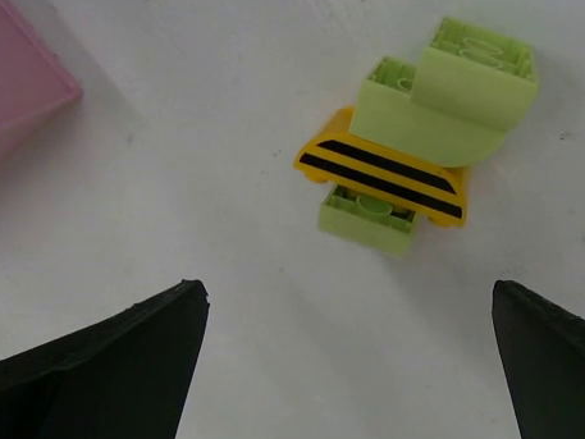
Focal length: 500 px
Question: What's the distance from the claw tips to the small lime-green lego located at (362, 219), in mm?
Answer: ~29 mm

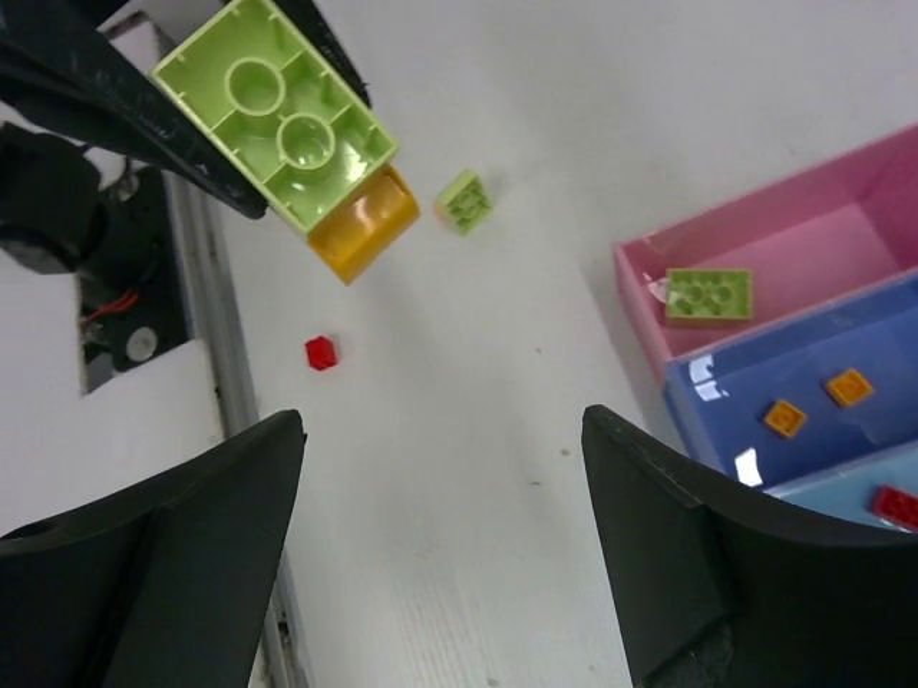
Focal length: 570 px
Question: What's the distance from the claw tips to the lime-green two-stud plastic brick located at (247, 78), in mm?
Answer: ~96 mm

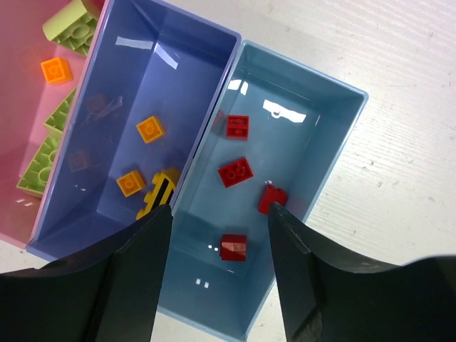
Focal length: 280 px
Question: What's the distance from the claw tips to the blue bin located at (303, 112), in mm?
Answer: ~113 mm

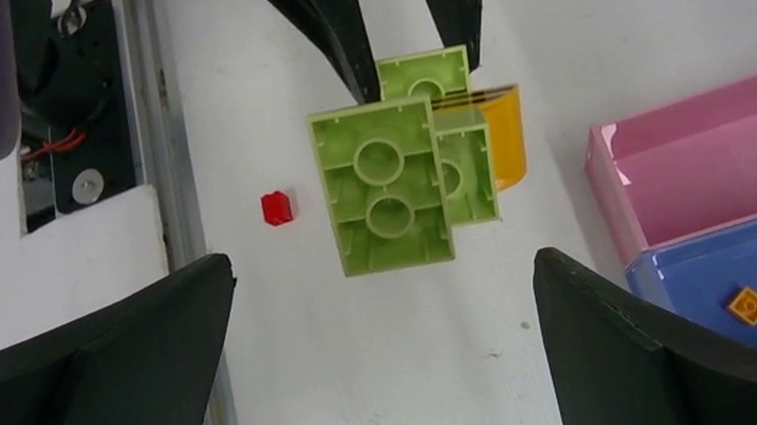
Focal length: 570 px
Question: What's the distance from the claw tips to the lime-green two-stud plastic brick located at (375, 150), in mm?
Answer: ~30 mm

